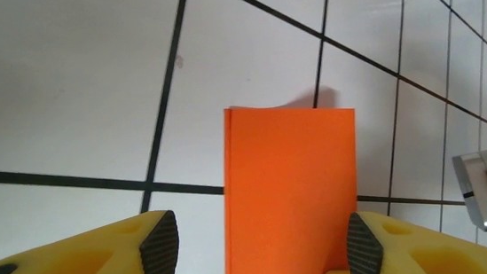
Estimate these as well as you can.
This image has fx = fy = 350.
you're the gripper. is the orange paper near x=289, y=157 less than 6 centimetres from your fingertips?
No.
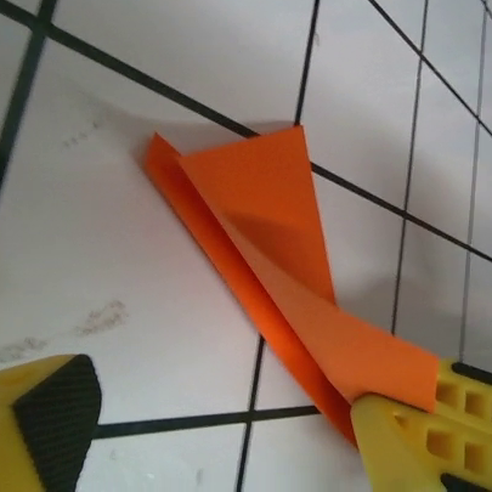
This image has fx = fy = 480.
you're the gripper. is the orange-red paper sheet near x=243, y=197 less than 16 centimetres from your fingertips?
Yes.
